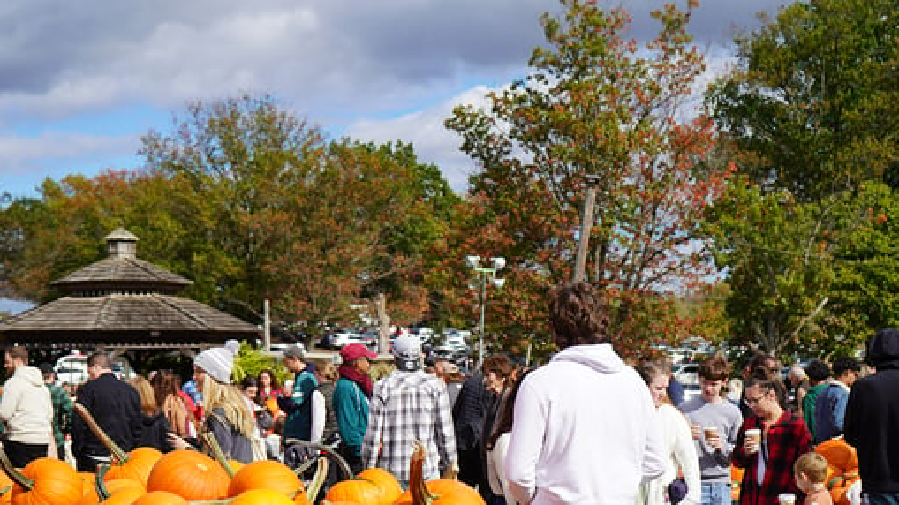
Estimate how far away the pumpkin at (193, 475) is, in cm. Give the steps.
Edge pixels: (152, 467), (229, 485)
Real size ≈ 28.2 cm
Size in pixels = √((229 - 152)² + (485 - 467)²) = 79 px
Focal length ≈ 1040 px
Depth = focal length × real size / size in pixels = 1040 × 28.2 / 79 = 371.2 cm
